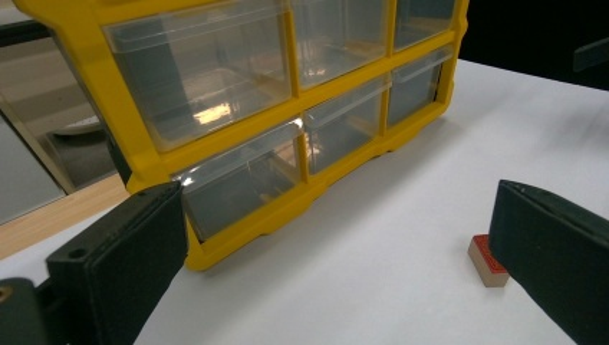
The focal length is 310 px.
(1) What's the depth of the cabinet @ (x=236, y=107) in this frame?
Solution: approx. 22.8 centimeters
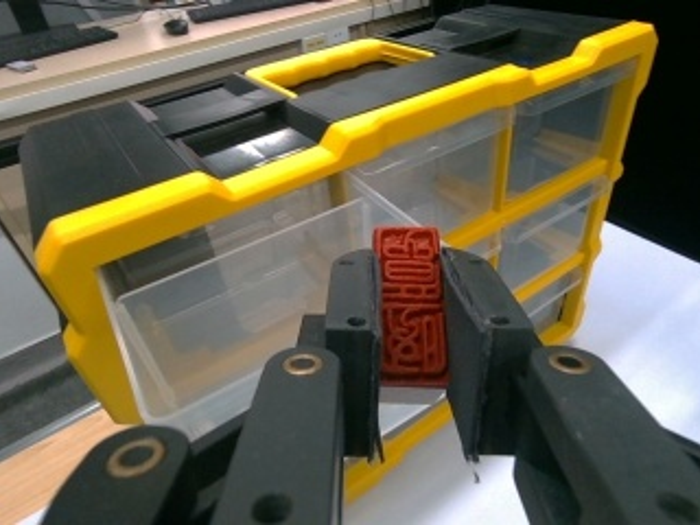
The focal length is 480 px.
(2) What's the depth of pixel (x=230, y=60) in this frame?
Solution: approx. 131.3 centimeters
